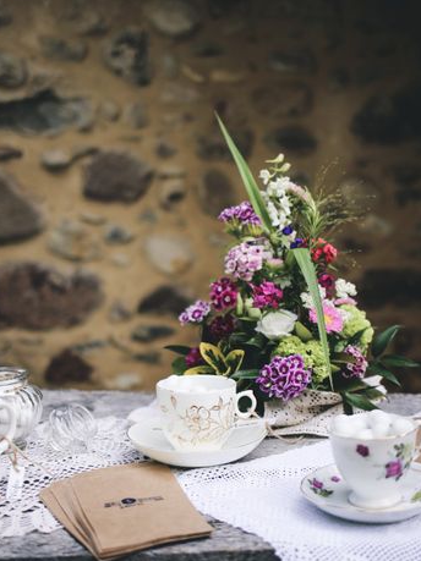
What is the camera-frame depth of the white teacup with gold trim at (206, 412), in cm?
118.5
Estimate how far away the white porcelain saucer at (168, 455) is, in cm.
124.3
